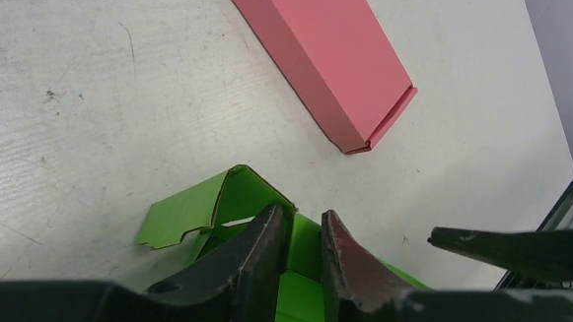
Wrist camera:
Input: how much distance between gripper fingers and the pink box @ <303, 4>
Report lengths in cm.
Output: Measured at the fingertips, my distance to the pink box @ <303, 4> is 14.8 centimeters.
